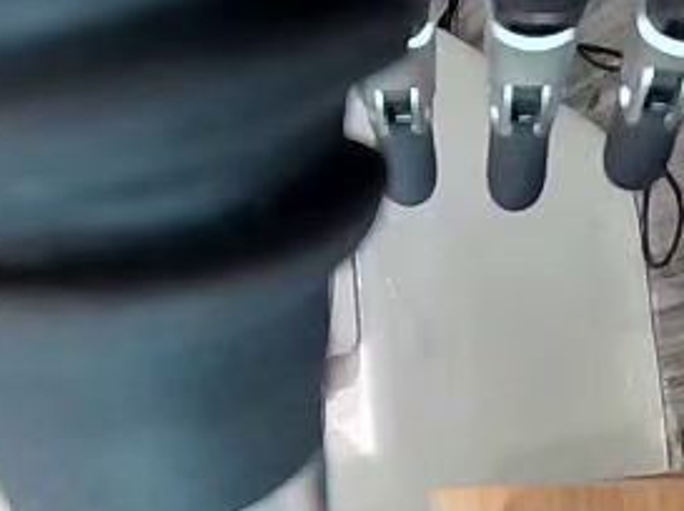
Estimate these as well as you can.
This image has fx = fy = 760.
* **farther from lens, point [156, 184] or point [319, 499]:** point [319, 499]
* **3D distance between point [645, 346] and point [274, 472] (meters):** 0.741
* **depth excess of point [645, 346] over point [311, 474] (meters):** 0.664
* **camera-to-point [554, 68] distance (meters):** 0.157
